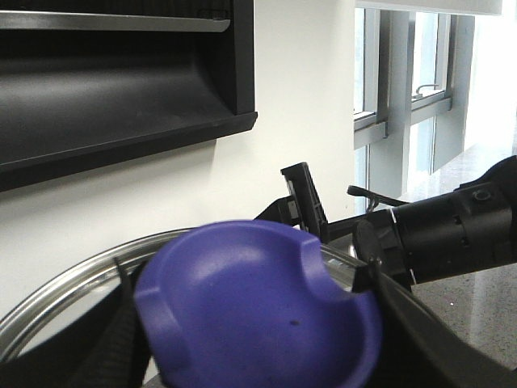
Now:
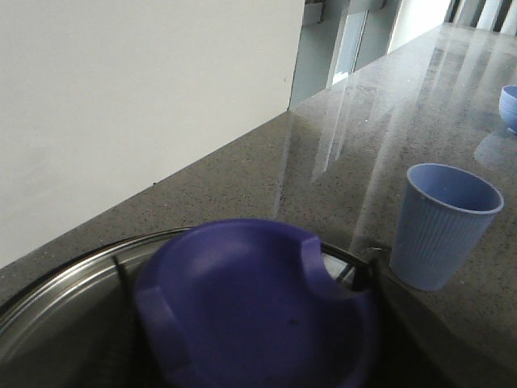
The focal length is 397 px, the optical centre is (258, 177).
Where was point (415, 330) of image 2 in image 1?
on the gripper
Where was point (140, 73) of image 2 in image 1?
hidden
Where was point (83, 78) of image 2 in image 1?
hidden
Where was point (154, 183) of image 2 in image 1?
hidden
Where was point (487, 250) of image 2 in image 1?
out of view
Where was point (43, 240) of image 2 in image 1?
hidden
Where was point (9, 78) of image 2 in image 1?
hidden
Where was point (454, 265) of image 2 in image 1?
hidden
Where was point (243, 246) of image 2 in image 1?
moved
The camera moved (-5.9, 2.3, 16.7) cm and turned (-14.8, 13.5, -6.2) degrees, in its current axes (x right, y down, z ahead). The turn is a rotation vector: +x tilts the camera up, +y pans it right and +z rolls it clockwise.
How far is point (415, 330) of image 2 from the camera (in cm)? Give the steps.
Same point in image 1: it moves with the camera, so can't triangulate
Depth ≈ 8.7 cm
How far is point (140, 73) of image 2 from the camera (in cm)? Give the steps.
Same point in image 1: hidden, so can't triangulate
Depth ≈ 40.6 cm
